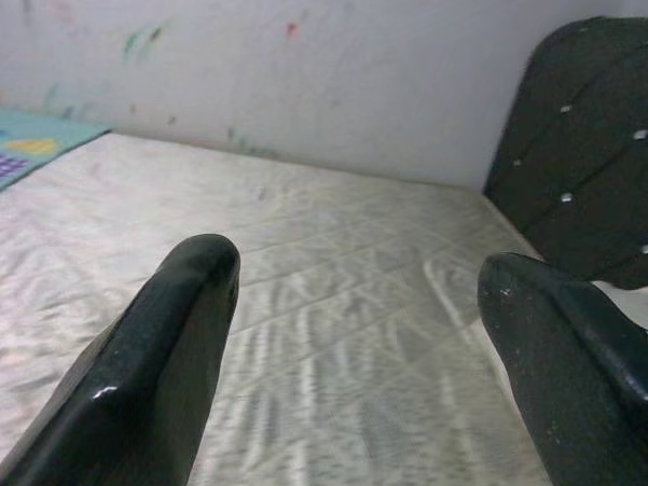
(1) how far behind pixel [637, 342], depth-wise, is pixel [455, 325], in metres?
Solution: Looks like 0.685 m.
(2) Which object has the greater depth, pixel [336, 184] or pixel [606, 435]?
Solution: Pixel [336, 184].
(3) Determine whether pixel [335, 353] is positioned farther from the camera than pixel [584, 321].
Solution: yes
(4) Along the viewing direction, how far away is pixel [405, 352], in metres?
Solution: The camera is 0.666 m from pixel [405, 352].
(5) Can you measure pixel [606, 435] to pixel [637, 342], in metres?
Solution: Best guess: 0.014 m.
